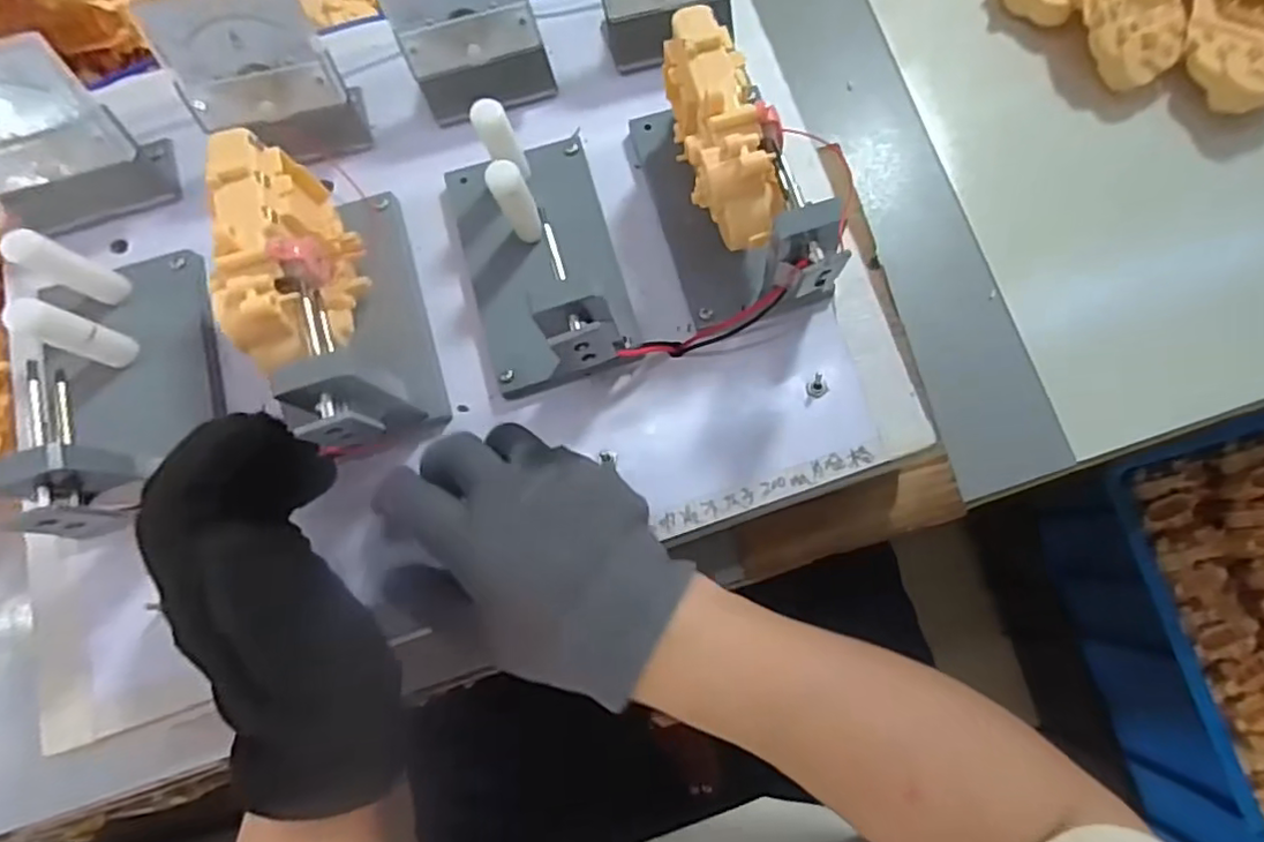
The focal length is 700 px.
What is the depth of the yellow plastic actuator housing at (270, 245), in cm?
28.5
